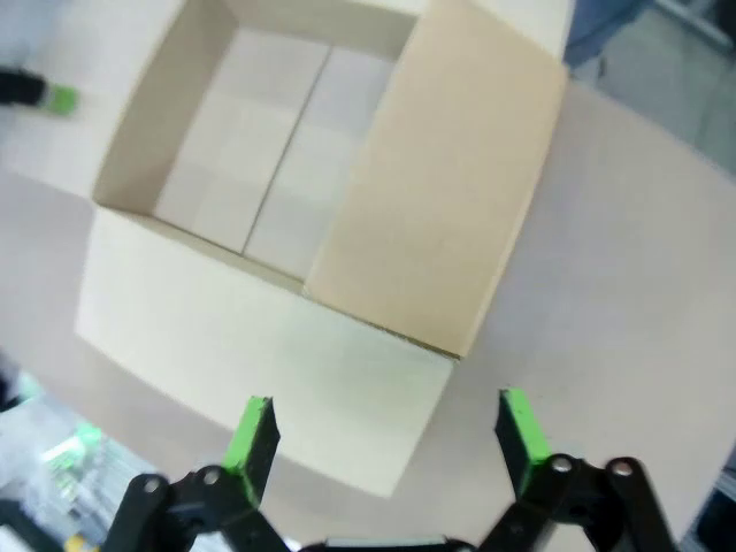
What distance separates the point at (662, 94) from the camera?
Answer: about 1.045 m
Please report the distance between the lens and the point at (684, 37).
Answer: about 1.023 m
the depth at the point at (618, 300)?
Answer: about 0.368 m
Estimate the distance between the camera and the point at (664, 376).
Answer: about 0.363 m
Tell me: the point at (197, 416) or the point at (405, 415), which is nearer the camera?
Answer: the point at (405, 415)
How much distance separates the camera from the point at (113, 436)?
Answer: about 0.441 m
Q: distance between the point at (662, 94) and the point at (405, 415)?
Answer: about 1.414 m
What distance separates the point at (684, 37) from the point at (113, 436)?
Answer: about 1.954 m
